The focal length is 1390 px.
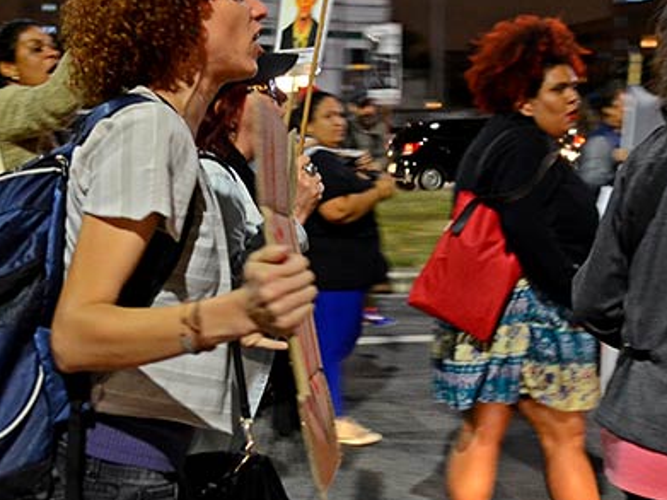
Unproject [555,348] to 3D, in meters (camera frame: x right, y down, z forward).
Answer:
(0.74, 0.33, 4.64)

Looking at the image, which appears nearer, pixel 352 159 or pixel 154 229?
pixel 154 229

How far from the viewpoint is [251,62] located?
2.49 meters

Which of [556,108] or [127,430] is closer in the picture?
[127,430]

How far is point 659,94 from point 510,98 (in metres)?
2.17

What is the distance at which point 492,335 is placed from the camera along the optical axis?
4643 mm

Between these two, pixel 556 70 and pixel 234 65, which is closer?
pixel 234 65

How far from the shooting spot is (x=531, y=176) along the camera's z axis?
180 inches

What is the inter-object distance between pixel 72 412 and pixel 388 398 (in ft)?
19.8

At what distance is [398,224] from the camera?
65.2 ft

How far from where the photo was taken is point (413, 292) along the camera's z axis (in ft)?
16.2

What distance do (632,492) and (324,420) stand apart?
23.0 inches

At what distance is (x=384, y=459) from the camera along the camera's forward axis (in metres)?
6.71

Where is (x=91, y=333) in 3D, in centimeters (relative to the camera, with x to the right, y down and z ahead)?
(-37, 13, 211)

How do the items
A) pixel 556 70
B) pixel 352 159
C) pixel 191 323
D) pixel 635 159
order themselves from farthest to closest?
pixel 352 159 > pixel 556 70 > pixel 635 159 > pixel 191 323

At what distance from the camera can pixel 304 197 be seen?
384 cm

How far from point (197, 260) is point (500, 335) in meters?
2.54

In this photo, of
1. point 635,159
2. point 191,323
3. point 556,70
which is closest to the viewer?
point 191,323

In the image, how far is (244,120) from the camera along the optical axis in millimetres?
2935

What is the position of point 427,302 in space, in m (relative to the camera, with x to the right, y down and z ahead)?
(0.32, 0.18, 4.78)

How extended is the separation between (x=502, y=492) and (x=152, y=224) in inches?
172

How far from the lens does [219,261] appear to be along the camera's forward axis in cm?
230

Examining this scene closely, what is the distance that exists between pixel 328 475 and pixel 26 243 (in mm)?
768
